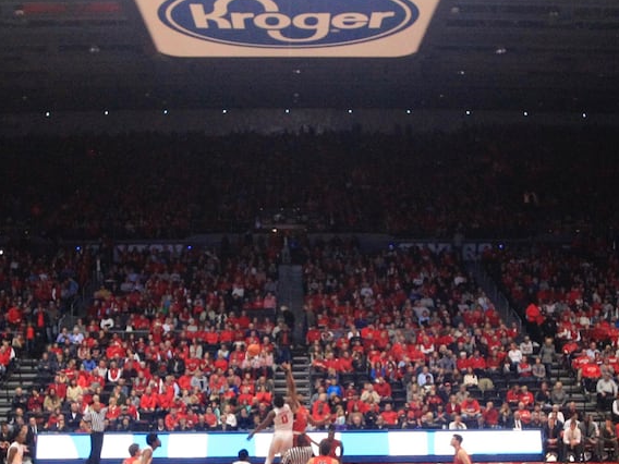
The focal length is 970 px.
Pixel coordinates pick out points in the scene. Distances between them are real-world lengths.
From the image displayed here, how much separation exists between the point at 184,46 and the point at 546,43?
808 inches

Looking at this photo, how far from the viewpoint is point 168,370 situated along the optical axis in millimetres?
25027

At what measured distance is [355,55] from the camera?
1230 cm

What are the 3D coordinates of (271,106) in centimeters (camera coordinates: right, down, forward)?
(-150, -489, 3881)

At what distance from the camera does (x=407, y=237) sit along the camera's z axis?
35.3 metres

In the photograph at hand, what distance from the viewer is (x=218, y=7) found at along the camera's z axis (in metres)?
10.5

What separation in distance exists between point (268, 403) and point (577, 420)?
24.8 feet

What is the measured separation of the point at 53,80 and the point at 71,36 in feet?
16.0

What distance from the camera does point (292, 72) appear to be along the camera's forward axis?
3381cm

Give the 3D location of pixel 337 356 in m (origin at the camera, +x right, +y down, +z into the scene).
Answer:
(0.75, 3.44, 26.09)

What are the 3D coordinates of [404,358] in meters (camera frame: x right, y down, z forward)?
(2.58, 3.48, 26.00)

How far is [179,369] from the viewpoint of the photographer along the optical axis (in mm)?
25075

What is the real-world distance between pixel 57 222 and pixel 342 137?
11264 mm

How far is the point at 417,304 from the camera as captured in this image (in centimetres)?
2977

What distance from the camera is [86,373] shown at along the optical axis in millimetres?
24980

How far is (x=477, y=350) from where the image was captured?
26685mm

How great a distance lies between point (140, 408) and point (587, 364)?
11.8 metres
